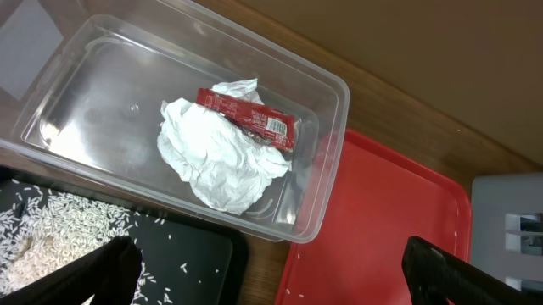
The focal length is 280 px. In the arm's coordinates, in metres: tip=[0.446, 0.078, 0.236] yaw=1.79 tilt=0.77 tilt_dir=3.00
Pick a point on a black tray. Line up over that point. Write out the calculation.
Black tray: pixel (206, 245)
Spot straight below the gripper: (202, 232)
Gap right in the picture ≈ 0.006 m
Gap up in the picture ≈ -0.015 m
Picture right, in the arm's axes = (cos(yaw), sin(yaw)) = (cos(1.79), sin(1.79)) = (-0.217, 0.976)
Picture up, in the arm's axes = (-sin(yaw), cos(yaw)) = (-0.976, -0.217)
Move = gap right × picture right + gap up × picture up = 0.006 × (-0.217, 0.976) + (-0.015) × (-0.976, -0.217) = (0.013, 0.009) m
Target = tip + move = (0.446, 0.078) + (0.013, 0.009) = (0.459, 0.087) m
Distance to move = √(0.013² + 0.009²) = 0.016 m
Lined up to begin with (within 0.02 m)? 0.016 < 0.02, so yes
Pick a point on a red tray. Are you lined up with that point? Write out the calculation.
Red tray: pixel (396, 202)
Spot straight below the gripper: (202, 232)
Gap right in the picture ≈ 0.288 m
Gap up in the picture ≈ 0.045 m
Picture right, in the arm's axes = (cos(yaw), sin(yaw)) = (cos(1.79), sin(1.79)) = (-0.217, 0.976)
Picture up, in the arm's axes = (-sin(yaw), cos(yaw)) = (-0.976, -0.217)
Move = gap right × picture right + gap up × picture up = 0.288 × (-0.217, 0.976) + 0.045 × (-0.976, -0.217) = (-0.106, 0.271) m
Target = tip + move = (0.446, 0.078) + (-0.106, 0.271) = (0.340, 0.349) m
Distance to move = √((-0.106)² + 0.271²) = 0.291 m
Lined up (within 0.02 m)? 0.291 ≥ 0.02, so no
